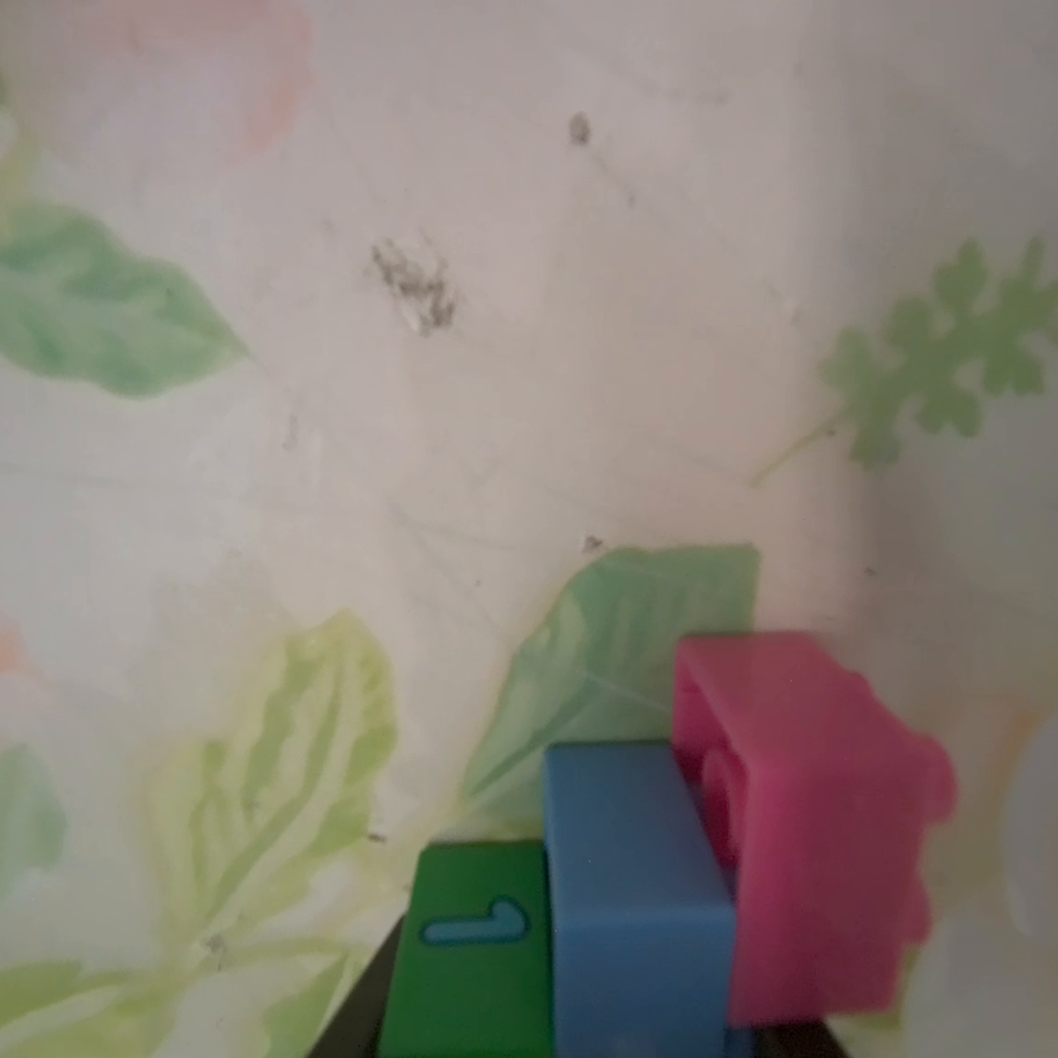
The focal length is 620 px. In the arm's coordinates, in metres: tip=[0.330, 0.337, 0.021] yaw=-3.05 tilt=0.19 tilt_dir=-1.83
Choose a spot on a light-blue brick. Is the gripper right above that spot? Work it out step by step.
Light-blue brick: pixel (633, 910)
Going straight down, the gripper lands at: (572, 875)
Error right in the picture ≈ 0.003 m
Error up in the picture ≈ 0.026 m, ignoring height (the point only appears below the landing spot because of the viewpoint)
Picture right, in the arm's axes = (cos(yaw), sin(yaw)) = (cos(-3.05), sin(-3.05)) = (-0.996, -0.091)
Picture up, in the arm's axes = (-sin(yaw), cos(yaw)) = (0.091, -0.996)
Move = error right × picture right + error up × picture up = 0.003 × (-0.996, -0.091) + 0.026 × (0.091, -0.996) = (-0.001, -0.026) m
New position = tip + move = (0.330, 0.337) + (-0.001, -0.026) = (0.329, 0.311) m
Distance to move = √((-0.001)² + (-0.026)²) = 0.026 m
Lined up (within 0.02 m)? 0.026 ≥ 0.02, so no
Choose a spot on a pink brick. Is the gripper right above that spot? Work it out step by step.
Pink brick: pixel (805, 826)
Going straight down, the gripper lands at: (572, 875)
Error right in the picture ≈ 0.021 m
Error up in the picture ≈ 0.034 m
Picture right, in the arm's axes = (cos(yaw), sin(yaw)) = (cos(-3.05), sin(-3.05)) = (-0.996, -0.091)
Picture up, in the arm's axes = (-sin(yaw), cos(yaw)) = (0.091, -0.996)
Move = error right × picture right + error up × picture up = 0.021 × (-0.996, -0.091) + 0.034 × (0.091, -0.996) = (-0.018, -0.036) m
New position = tip + move = (0.330, 0.337) + (-0.018, -0.036) = (0.312, 0.301) m
Distance to move = √((-0.018)² + (-0.036)²) = 0.040 m
Lined up (within 0.02 m)? 0.040 ≥ 0.02, so no
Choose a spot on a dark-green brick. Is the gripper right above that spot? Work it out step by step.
Dark-green brick: pixel (471, 949)
Going straight down, the gripper lands at: (572, 875)
Error right in the picture ≈ -0.015 m
Error up in the picture ≈ 0.010 m, ignoring height (the point only appears below the landing spot because of the viewpoint)
Picture right, in the arm's axes = (cos(yaw), sin(yaw)) = (cos(-3.05), sin(-3.05)) = (-0.996, -0.091)
Picture up, in the arm's axes = (-sin(yaw), cos(yaw)) = (0.091, -0.996)
Move = error right × picture right + error up × picture up = -0.015 × (-0.996, -0.091) + 0.010 × (0.091, -0.996) = (0.016, -0.009) m
New position = tip + move = (0.330, 0.337) + (0.016, -0.009) = (0.346, 0.328) m
Distance to move = √(0.016² + (-0.009)²) = 0.018 m
Lined up (within 0.02 m)? 0.018 < 0.02, so yes
